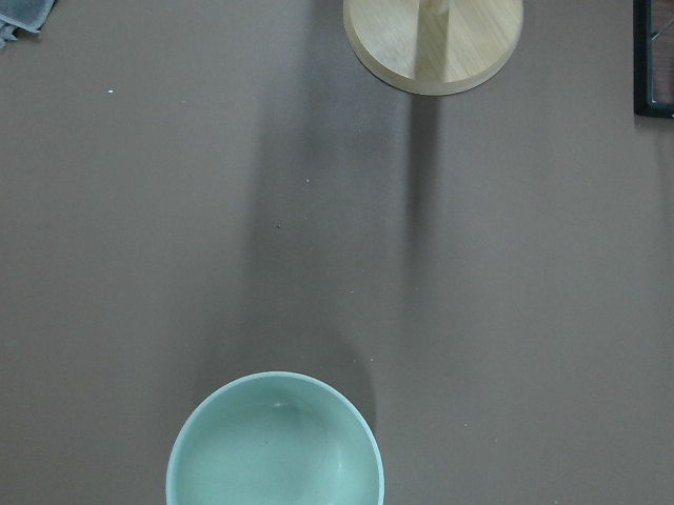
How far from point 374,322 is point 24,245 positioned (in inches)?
11.09

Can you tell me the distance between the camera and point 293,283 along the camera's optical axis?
0.379 m

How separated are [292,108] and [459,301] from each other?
20.6cm

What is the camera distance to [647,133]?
0.397 meters

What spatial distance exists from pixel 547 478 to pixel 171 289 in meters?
0.313

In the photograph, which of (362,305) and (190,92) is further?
(190,92)

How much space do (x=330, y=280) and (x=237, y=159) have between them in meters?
0.124

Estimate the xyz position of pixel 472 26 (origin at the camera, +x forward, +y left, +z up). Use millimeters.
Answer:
(403, -111, 186)

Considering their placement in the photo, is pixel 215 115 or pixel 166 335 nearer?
pixel 166 335

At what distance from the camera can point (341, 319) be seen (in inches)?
14.72

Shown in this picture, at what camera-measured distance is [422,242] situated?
38.3 cm

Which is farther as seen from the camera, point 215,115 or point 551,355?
point 215,115

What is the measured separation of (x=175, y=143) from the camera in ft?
1.305

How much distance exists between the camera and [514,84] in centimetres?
40.6

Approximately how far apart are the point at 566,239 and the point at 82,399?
15.35 inches

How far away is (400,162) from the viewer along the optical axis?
39.5cm

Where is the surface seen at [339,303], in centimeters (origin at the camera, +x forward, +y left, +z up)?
(37.6, -0.1, -4.1)

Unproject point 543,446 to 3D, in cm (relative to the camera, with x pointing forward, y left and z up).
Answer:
(35.7, -15.1, -14.4)

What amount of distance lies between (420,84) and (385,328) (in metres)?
0.200

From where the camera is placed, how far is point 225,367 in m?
0.368

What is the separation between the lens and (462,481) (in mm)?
354
